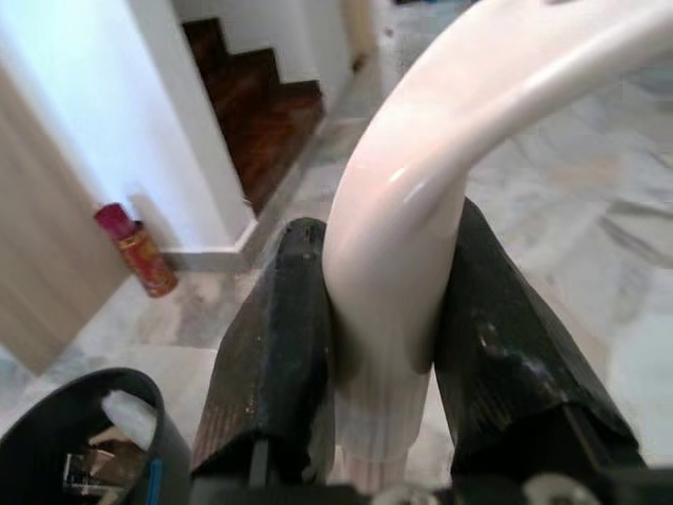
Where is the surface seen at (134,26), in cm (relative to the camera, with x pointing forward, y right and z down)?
(88.9, -43.3, -45.6)

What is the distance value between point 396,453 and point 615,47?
0.092m

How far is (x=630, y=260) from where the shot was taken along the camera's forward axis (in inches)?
40.39

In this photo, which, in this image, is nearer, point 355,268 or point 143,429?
point 355,268

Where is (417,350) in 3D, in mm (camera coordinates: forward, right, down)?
(73, 13, 18)

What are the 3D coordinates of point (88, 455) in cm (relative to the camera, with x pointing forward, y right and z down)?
(74.5, -44.5, 37.4)

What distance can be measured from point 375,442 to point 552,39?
0.085 metres

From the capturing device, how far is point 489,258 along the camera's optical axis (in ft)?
0.222

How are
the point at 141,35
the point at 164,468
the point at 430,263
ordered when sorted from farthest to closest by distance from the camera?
the point at 141,35 → the point at 164,468 → the point at 430,263

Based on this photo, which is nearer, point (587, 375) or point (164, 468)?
point (587, 375)

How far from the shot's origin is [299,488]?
0.062 meters

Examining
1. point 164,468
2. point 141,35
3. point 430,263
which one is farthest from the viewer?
point 141,35

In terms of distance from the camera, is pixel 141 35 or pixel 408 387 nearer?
pixel 408 387

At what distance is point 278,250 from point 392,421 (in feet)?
0.146

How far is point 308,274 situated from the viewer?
67 mm

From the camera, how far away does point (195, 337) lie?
112.0 centimetres

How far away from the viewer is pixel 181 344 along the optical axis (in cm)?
110.5

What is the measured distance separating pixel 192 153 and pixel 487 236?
107.8cm

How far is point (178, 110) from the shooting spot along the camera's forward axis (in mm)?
997

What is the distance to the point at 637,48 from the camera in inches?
2.48

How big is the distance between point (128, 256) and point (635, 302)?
4.173 feet

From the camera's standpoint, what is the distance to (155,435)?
62.2 cm

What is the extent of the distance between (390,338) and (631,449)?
41 millimetres
